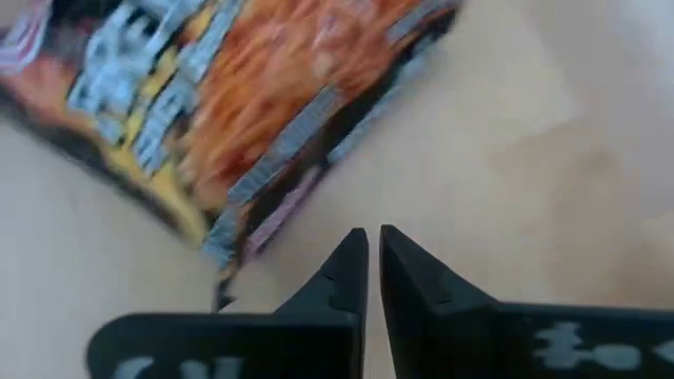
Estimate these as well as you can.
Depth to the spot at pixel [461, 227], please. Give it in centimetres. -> 12.9 centimetres
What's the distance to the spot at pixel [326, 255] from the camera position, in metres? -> 0.125 metres
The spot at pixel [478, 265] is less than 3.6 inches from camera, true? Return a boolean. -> False
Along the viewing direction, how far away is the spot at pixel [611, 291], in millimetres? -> 127 millimetres
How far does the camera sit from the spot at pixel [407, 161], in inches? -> 5.2 inches
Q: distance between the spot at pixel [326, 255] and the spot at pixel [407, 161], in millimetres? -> 47 millimetres
